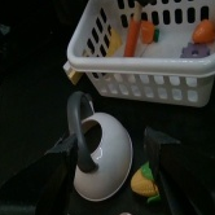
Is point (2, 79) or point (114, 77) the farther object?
point (2, 79)

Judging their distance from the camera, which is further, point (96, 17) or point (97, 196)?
point (96, 17)

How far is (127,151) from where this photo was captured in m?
0.350

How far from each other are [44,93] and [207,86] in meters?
0.395

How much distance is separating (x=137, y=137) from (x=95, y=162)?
9.9 centimetres

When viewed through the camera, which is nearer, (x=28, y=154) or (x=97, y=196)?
(x=97, y=196)

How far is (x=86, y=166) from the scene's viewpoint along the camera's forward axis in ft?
0.980

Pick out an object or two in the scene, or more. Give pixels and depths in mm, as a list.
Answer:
- kettle (101, 156): 323 mm

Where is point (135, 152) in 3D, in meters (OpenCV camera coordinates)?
(0.050, 0.060, 0.366)

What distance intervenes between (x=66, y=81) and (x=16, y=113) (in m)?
0.156

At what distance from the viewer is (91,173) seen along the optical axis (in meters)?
0.320

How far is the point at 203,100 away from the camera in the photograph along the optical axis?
34.5 cm

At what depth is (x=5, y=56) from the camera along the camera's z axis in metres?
0.722

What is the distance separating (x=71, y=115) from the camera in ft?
0.995

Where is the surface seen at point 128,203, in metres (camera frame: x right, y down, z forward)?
(0.035, 0.118, 0.328)

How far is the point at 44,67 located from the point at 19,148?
206 mm

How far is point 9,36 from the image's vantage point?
0.746 meters

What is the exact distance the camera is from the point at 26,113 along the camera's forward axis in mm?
532
